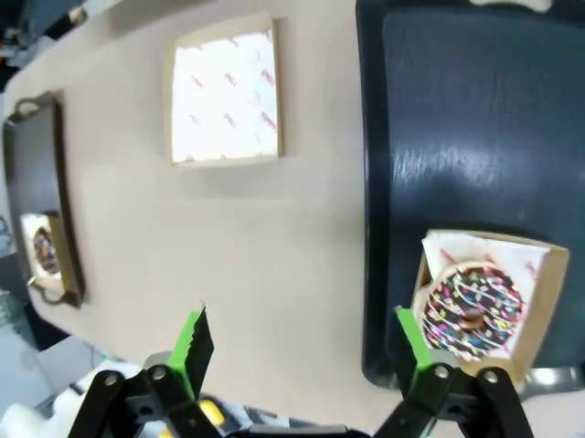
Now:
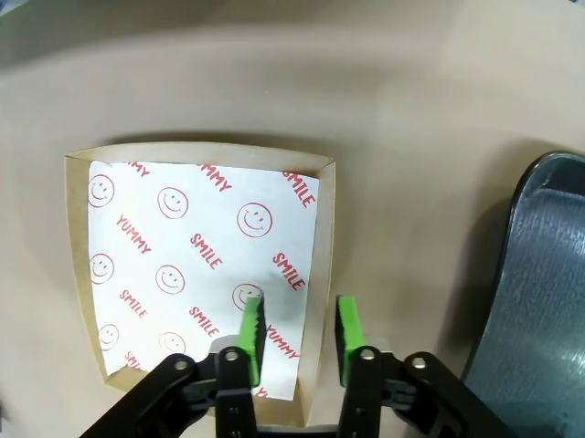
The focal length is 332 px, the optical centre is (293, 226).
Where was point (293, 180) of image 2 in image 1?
[265, 35]
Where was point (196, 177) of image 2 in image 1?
[224, 45]
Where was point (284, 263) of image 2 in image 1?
[266, 74]
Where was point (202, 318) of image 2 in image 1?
[229, 119]
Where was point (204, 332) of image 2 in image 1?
[230, 127]
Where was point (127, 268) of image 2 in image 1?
[192, 99]
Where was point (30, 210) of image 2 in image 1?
[138, 93]
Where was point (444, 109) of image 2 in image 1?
out of view
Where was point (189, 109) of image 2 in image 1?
[221, 21]
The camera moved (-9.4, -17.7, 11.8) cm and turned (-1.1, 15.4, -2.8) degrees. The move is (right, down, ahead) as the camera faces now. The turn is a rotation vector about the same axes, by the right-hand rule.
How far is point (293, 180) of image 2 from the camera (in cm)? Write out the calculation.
Same point in image 1: (265, 35)
Lens distortion: too large to triangulate
Depth by eye ~ 15.2 cm
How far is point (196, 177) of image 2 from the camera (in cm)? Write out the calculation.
Same point in image 1: (224, 45)
Lens distortion: too large to triangulate
Depth by eye ~ 15.7 cm
